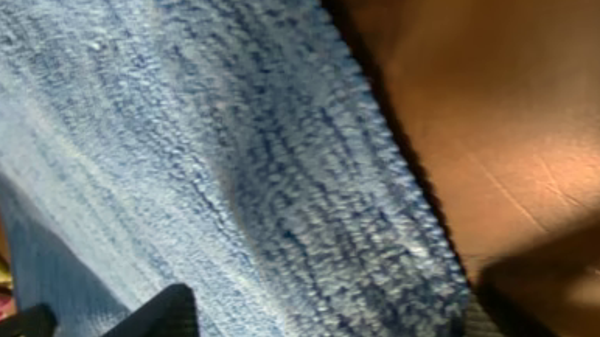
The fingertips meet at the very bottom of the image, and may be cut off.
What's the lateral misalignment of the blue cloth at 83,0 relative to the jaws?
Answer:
0.056 m left to line up with the blue cloth at 83,0.
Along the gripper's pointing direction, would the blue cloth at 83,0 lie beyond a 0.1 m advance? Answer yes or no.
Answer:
No.
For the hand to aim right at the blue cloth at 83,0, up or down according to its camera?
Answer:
Move the hand up.
